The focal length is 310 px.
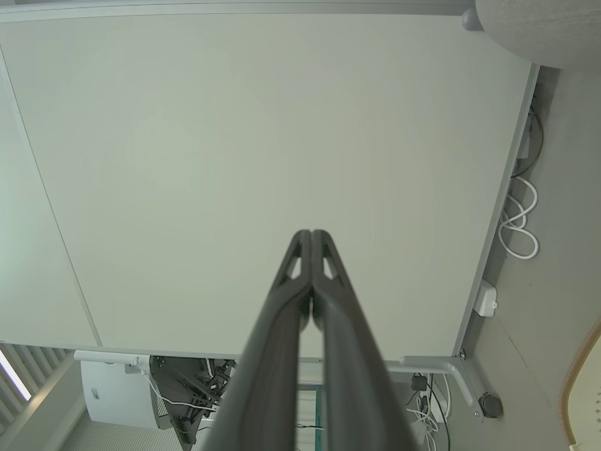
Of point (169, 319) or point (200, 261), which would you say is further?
point (169, 319)

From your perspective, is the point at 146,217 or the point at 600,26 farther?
the point at 146,217

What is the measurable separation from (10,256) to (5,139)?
368 millimetres

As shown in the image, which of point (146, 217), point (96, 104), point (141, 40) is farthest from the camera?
point (146, 217)

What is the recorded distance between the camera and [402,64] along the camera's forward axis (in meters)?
0.620

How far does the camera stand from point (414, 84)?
63.5cm

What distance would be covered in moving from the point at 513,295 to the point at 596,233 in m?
0.305

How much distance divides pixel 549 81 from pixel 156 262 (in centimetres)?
109.1

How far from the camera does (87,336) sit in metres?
1.028

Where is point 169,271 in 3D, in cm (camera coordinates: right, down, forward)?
(-37.3, 13.1, 88.8)

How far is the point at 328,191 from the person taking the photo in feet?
2.468

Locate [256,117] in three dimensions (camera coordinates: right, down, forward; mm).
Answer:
(-99, -243, 686)

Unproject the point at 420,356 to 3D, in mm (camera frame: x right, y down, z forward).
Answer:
(393, 429, 983)

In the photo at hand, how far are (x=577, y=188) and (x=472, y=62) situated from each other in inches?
13.24

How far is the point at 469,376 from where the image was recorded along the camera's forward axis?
911 mm

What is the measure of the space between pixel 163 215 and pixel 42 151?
1.048ft

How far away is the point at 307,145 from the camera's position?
705 mm

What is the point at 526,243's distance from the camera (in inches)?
28.62

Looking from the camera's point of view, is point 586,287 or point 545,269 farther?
point 545,269

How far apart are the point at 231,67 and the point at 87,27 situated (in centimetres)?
30.5

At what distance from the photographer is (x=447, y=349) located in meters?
0.963

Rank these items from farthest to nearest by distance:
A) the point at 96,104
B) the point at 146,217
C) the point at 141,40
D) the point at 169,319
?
1. the point at 169,319
2. the point at 146,217
3. the point at 96,104
4. the point at 141,40

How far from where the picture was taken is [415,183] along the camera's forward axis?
2.389 feet
